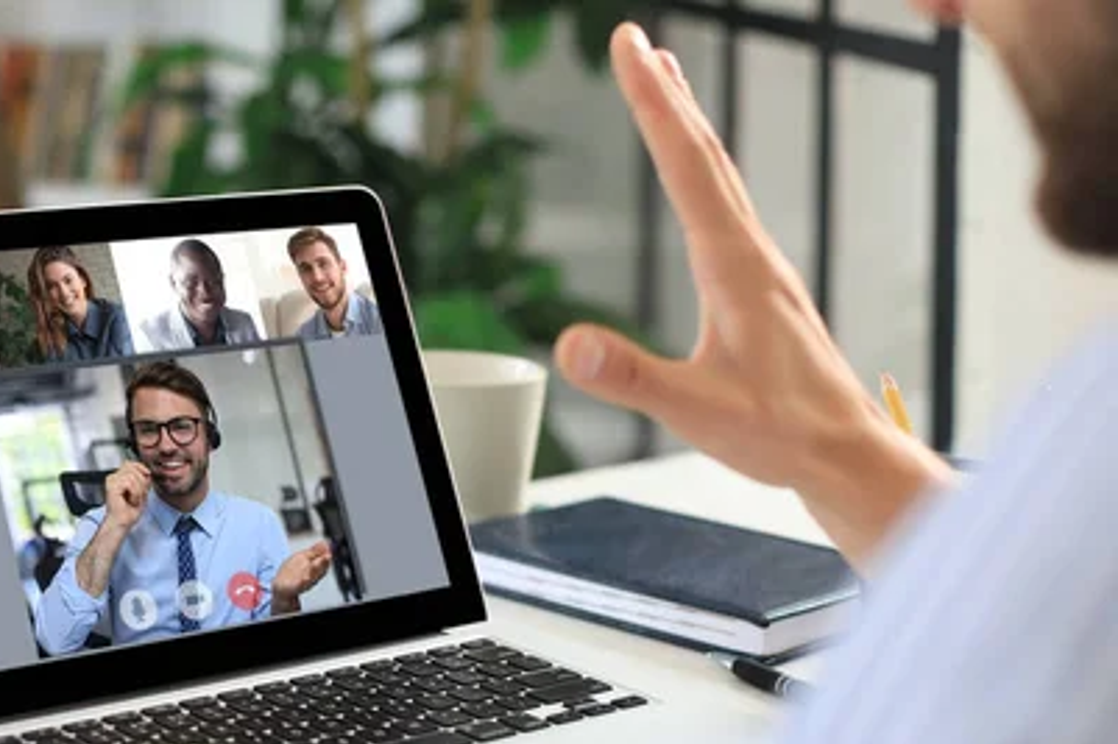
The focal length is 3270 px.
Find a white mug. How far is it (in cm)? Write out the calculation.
Pixel: (489, 424)
Opposite edges: (478, 352), (500, 514)
Size in pixels = √((500 - 478)² + (514 - 352)²) = 163 px
Actual size ≈ 8.2 cm
Depth = focal length · actual size / size in pixels = 3270 · 8.2 / 163 = 164.5 cm
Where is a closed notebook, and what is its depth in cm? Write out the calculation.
Pixel: (670, 575)
Opposite edges: (475, 544), (857, 606)
Size in pixels = √((857 - 475)² + (606 - 544)²) = 387 px
Actual size ≈ 17.7 cm
Depth = focal length · actual size / size in pixels = 3270 · 17.7 / 387 = 149.6 cm
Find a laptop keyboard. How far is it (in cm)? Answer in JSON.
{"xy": [305, 728], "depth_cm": 128.7}
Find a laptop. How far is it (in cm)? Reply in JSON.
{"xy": [207, 564], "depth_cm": 134.8}
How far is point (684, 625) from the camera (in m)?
1.45
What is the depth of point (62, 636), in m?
1.31
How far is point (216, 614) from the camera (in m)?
1.35
